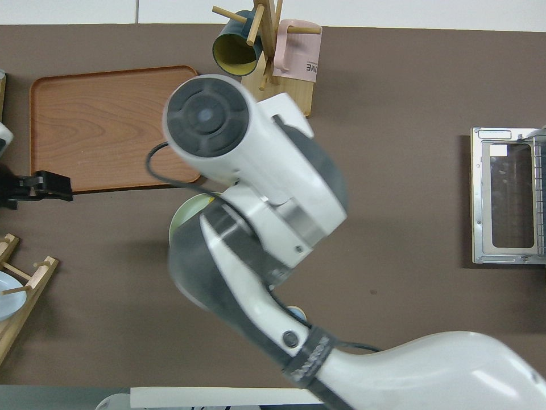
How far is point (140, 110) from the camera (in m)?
0.860
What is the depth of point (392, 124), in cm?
87.5
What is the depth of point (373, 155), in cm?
86.0
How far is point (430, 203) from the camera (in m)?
0.850
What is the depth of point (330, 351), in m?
0.318
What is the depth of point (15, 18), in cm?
89.1
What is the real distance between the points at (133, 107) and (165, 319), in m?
0.468
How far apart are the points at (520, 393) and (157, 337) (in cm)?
72.5
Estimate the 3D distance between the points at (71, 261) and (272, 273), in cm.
69.6
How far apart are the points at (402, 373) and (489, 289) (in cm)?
62.6
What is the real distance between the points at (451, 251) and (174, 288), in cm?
60.4
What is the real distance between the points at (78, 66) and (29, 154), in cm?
22.3
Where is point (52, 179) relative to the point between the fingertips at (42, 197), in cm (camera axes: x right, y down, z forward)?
6.9, -2.5, -8.3
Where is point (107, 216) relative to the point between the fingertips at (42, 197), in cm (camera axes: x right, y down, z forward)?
0.3, 3.6, 20.5
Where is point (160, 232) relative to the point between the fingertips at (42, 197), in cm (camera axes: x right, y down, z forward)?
11.6, 7.0, 20.7
